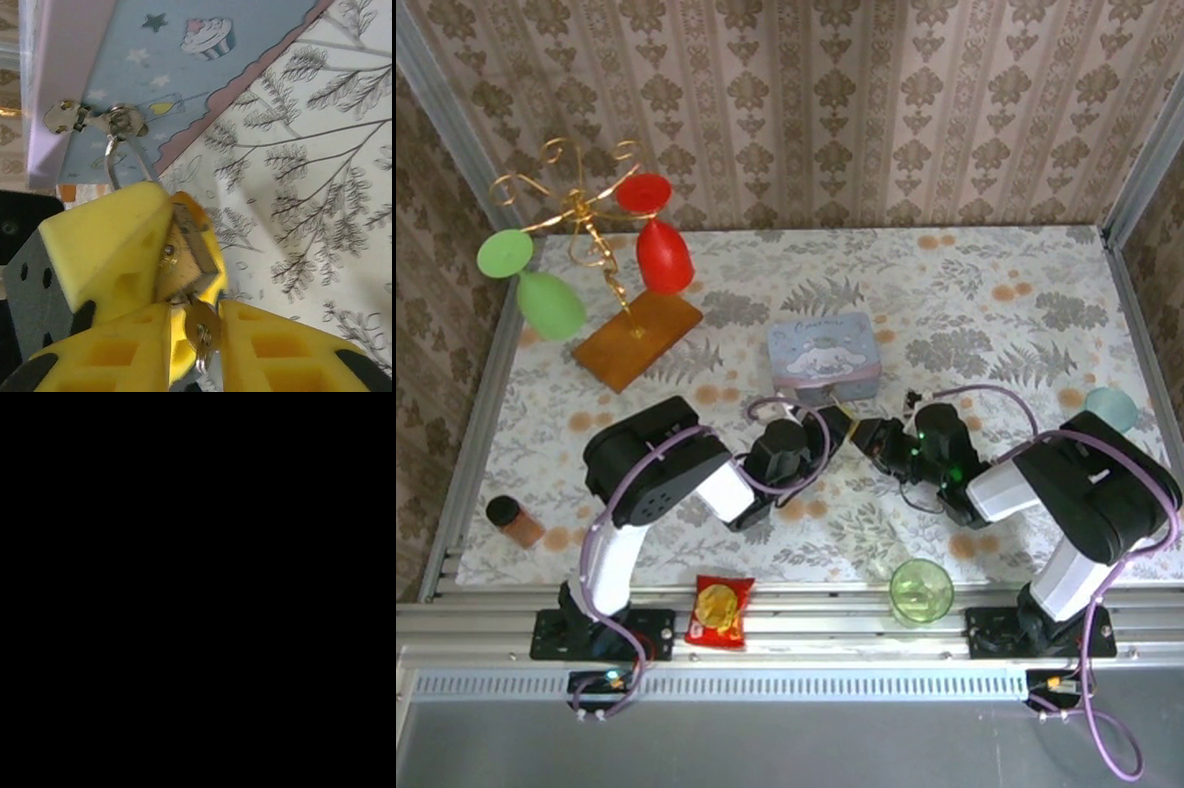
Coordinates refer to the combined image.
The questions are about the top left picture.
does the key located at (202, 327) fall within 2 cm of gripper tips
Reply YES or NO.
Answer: YES
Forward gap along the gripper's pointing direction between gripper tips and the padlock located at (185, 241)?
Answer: 0.006 m
